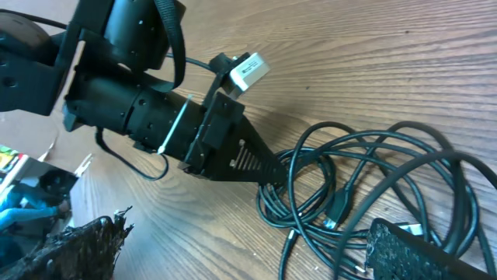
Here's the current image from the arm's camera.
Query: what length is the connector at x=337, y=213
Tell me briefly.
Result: Roughly 39 millimeters.
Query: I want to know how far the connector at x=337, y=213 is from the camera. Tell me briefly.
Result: It's 223 millimeters away.
